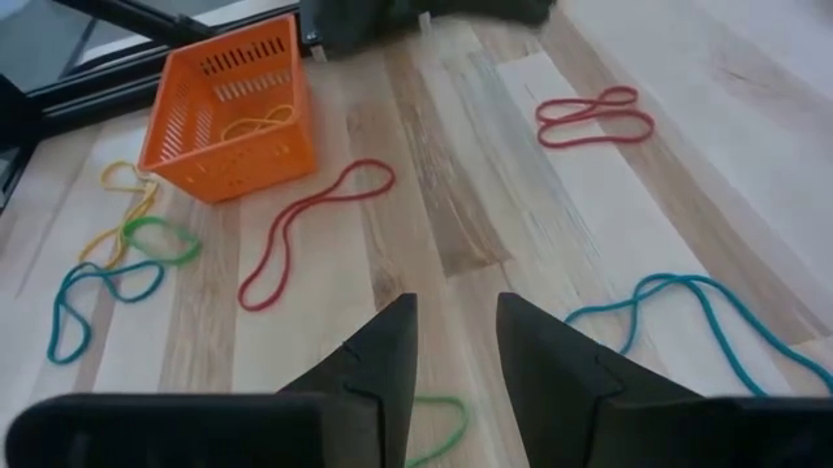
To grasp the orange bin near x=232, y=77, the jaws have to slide left.
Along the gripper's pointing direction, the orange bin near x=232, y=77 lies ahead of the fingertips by 308mm.
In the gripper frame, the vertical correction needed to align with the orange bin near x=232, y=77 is 58mm up.
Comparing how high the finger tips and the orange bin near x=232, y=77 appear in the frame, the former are lower.
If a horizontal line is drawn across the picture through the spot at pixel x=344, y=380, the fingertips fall above it.
